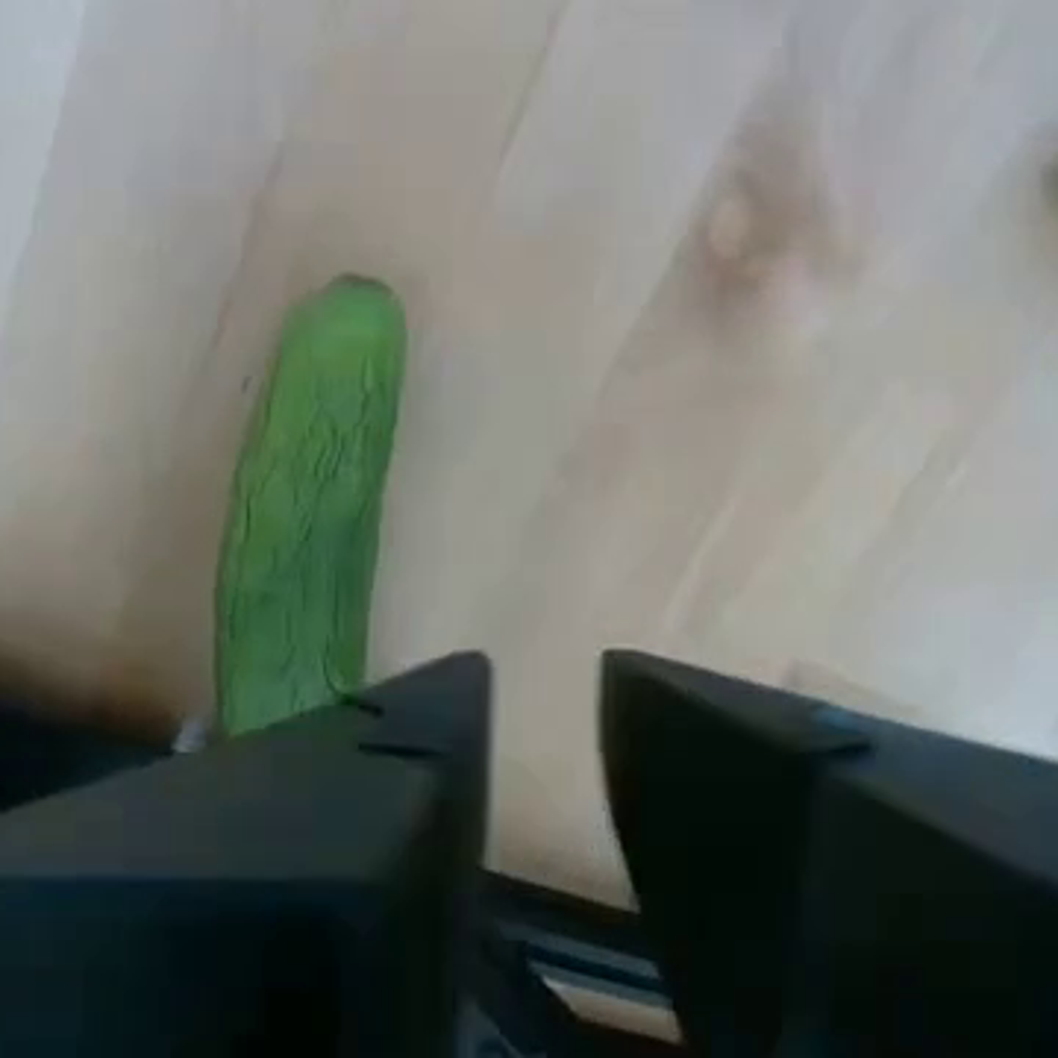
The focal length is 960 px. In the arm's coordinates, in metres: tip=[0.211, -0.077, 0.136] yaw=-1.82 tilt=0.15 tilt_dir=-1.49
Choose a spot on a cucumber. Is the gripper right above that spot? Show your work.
Cucumber: pixel (318, 445)
Spot straight below the gripper: (422, 450)
Offset right in the picture ≈ -0.026 m
Offset up in the picture ≈ 0.008 m
Picture right, in the arm's axes = (cos(yaw), sin(yaw)) = (cos(-1.82), sin(-1.82)) = (-0.247, -0.969)
Picture up, in the arm's axes = (-sin(yaw), cos(yaw)) = (0.969, -0.247)
Move = offset right × picture right + offset up × picture up = -0.026 × (-0.247, -0.969) + 0.008 × (0.969, -0.247) = (0.014, 0.023) m
New position = tip + move = (0.211, -0.077) + (0.014, 0.023) = (0.225, -0.054) m
Distance to move = √(0.014² + 0.023²) = 0.027 m
Lined up (within 0.02 m)? 0.027 ≥ 0.02, so no
